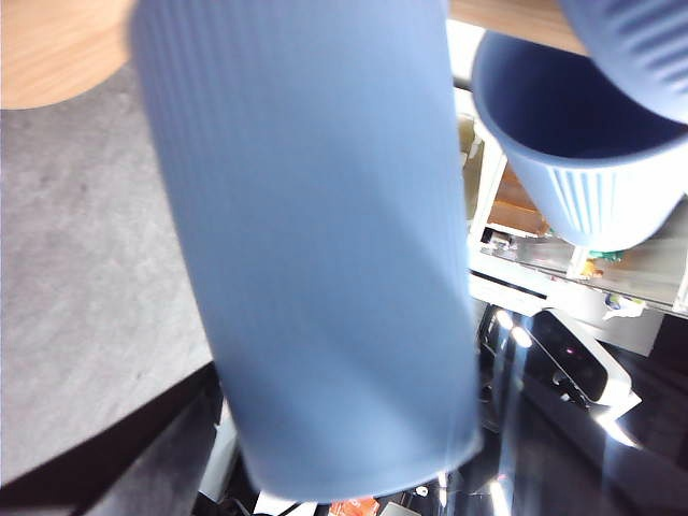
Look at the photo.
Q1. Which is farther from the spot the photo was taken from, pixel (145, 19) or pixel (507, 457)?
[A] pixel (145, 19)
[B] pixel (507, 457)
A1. B

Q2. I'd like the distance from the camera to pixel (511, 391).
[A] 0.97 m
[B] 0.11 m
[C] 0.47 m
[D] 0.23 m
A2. B

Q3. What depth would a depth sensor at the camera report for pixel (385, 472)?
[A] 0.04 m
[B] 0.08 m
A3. B

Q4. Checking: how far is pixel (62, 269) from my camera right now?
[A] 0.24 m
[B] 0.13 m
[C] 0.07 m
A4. A

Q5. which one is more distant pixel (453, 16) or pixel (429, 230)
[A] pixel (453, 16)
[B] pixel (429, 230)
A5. A

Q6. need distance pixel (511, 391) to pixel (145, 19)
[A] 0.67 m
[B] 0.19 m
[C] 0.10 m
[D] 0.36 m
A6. C

